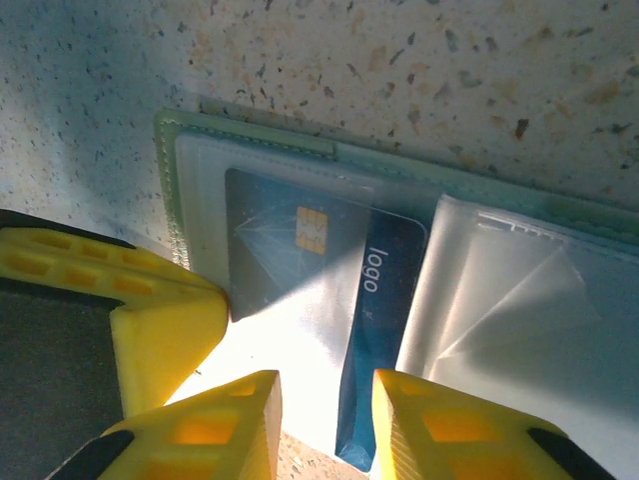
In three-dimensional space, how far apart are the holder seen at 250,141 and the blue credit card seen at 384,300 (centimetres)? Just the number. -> 5.4
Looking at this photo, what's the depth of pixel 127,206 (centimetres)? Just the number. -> 15.2
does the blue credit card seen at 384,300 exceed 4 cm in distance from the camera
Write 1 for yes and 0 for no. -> 1
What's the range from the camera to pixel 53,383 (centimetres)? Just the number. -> 8.5
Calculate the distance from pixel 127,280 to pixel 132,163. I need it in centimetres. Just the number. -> 5.4
